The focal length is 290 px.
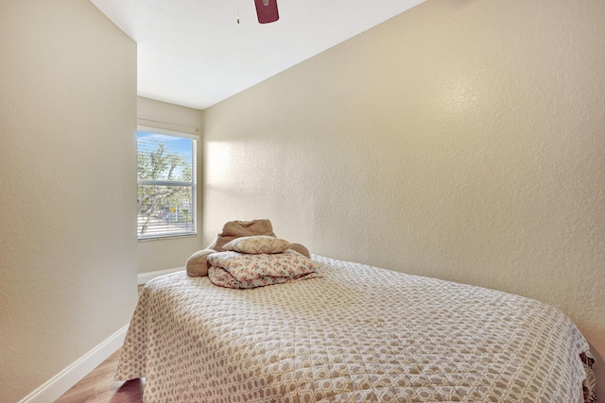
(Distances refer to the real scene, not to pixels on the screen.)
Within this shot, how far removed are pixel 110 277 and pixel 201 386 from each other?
1512 mm

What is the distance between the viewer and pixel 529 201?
1.43m

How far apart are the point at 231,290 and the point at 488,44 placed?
1.92 meters

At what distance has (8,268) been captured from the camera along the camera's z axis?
1386 mm

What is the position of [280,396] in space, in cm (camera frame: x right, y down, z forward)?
(-6, 53, 79)

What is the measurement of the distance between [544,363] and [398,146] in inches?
55.3

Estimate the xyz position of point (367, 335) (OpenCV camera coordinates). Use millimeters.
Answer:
(223, 462, 993)

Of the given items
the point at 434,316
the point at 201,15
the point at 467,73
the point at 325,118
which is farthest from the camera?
the point at 325,118

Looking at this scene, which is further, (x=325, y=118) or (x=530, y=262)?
(x=325, y=118)

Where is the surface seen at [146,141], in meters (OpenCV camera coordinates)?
(-2.00, -0.77, 3.69)

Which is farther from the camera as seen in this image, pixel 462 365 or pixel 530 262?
pixel 530 262

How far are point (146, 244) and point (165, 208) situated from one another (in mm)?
532

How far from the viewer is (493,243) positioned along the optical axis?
1552 mm

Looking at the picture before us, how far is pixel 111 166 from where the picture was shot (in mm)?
2133

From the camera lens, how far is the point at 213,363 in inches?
40.4

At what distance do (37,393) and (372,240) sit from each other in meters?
2.13

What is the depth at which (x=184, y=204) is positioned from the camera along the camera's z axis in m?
4.09

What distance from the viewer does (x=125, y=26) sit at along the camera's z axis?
2170mm

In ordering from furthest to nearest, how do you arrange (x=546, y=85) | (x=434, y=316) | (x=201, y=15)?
(x=201, y=15), (x=546, y=85), (x=434, y=316)

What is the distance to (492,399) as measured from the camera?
0.69 meters

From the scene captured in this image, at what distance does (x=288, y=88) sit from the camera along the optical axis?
2805 mm

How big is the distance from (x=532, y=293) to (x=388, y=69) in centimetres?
160

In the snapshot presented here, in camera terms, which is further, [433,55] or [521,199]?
[433,55]
